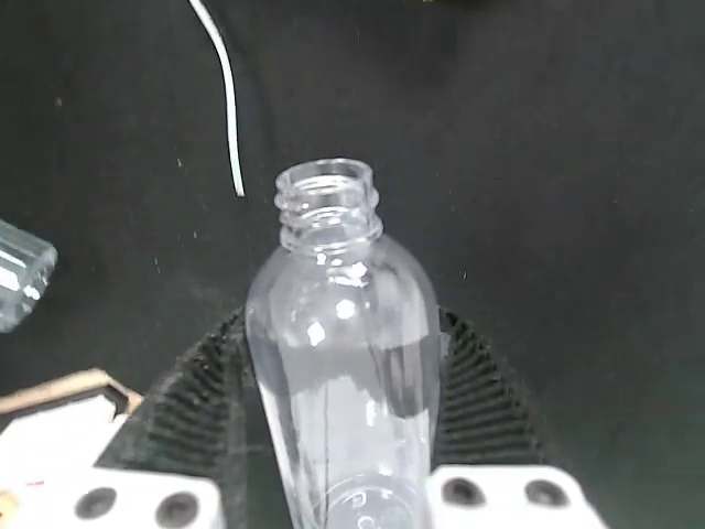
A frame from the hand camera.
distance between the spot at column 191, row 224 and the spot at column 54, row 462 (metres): 0.144
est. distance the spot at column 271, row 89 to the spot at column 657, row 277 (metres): 0.230
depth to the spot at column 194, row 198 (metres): 0.238
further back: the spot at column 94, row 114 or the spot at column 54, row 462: spot at column 54, row 462
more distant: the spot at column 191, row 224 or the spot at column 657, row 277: spot at column 657, row 277
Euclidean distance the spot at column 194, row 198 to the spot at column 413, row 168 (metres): 0.107
